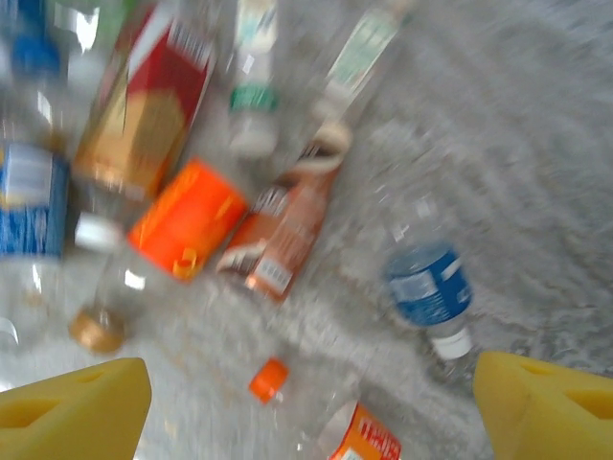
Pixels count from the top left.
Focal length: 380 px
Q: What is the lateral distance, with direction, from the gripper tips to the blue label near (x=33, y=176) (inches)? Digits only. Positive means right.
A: -7.6
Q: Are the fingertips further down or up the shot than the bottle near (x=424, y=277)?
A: down
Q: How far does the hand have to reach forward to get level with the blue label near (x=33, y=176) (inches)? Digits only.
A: 7.2
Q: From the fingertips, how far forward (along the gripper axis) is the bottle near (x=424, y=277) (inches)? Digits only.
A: 6.5
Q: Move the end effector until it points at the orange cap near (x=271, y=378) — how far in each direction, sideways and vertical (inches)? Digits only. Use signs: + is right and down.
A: [-1.1, 5.6]
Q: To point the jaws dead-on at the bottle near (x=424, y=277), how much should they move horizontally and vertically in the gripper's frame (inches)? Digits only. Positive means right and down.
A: [3.4, 3.0]
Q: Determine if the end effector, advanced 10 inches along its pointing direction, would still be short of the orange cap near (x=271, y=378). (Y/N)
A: N
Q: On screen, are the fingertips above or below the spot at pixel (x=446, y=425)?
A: above
